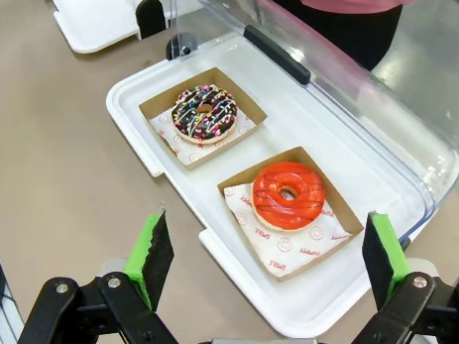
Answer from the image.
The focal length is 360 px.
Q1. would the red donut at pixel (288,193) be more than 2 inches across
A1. Yes

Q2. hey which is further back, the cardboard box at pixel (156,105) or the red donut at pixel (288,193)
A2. cardboard box

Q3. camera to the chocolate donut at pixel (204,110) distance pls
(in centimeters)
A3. 50.5

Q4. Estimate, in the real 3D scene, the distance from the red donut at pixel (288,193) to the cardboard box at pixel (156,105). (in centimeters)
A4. 23.5

